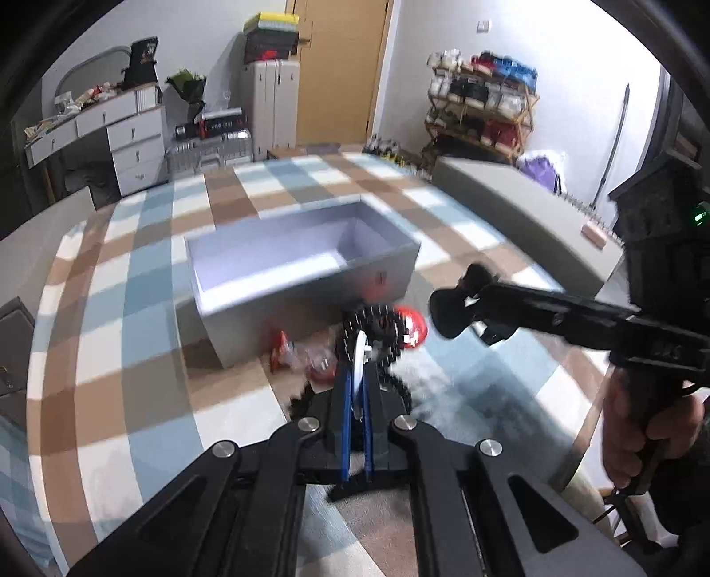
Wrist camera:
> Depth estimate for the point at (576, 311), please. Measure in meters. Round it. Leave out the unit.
0.09
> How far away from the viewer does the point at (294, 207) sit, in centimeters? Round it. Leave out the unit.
37
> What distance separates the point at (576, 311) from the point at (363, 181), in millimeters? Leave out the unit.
452
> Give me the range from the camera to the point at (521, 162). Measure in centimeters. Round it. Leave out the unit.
109
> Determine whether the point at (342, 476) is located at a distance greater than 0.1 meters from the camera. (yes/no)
No
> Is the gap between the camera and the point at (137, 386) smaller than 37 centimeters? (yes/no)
Yes
